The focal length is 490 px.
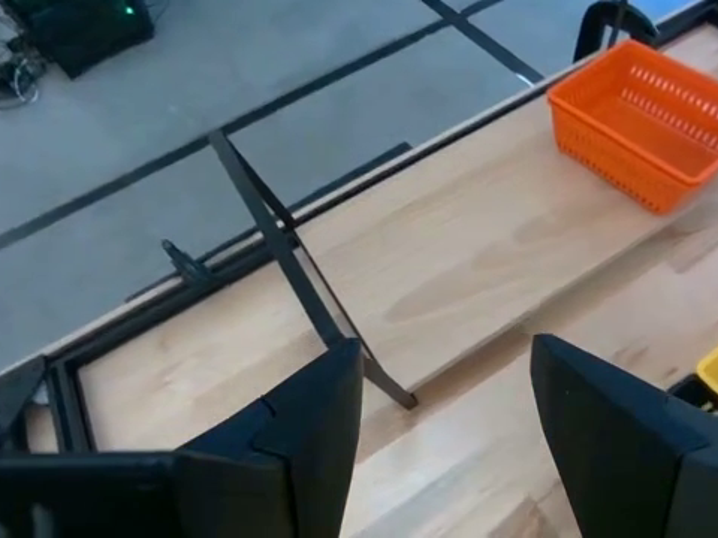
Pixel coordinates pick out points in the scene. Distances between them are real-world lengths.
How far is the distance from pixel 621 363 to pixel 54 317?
5.876 ft

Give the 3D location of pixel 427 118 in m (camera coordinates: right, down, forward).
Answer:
(0.262, -0.571, 1.831)

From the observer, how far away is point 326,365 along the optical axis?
3.53 inches

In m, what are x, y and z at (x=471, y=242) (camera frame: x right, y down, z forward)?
(0.103, -0.024, 0.433)

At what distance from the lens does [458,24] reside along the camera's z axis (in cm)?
211.7

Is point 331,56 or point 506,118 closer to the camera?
point 506,118

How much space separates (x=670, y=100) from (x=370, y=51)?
188.7 centimetres

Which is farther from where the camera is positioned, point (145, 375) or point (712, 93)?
point (145, 375)

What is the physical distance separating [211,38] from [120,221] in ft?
3.64

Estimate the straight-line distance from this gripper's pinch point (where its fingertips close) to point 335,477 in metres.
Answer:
0.04

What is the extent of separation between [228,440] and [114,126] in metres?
2.46

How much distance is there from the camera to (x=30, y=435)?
0.46 m

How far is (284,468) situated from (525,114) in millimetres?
524

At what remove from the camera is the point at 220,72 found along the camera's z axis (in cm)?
225.5

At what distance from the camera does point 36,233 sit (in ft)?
6.32

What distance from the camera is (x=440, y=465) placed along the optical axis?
0.38 m

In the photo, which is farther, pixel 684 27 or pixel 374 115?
pixel 374 115

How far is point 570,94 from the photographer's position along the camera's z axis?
44.0cm

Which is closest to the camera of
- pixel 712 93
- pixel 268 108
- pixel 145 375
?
pixel 712 93

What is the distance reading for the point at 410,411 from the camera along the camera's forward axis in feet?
1.34

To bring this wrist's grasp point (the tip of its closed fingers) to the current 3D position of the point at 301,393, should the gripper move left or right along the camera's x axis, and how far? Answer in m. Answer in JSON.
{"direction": "left", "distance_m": 0.029}

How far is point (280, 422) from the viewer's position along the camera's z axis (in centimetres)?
6.8

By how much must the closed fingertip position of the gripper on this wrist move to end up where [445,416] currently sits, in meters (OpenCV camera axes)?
(0.053, 0.103, 0.292)

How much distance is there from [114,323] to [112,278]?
4.483ft

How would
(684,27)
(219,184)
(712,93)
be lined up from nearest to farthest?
(712,93), (684,27), (219,184)

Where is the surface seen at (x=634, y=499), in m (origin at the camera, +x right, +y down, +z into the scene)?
(0.039, 0.032, 0.064)

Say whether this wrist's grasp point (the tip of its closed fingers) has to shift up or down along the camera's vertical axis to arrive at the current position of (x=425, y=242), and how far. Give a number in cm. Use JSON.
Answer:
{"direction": "up", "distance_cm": 4.4}
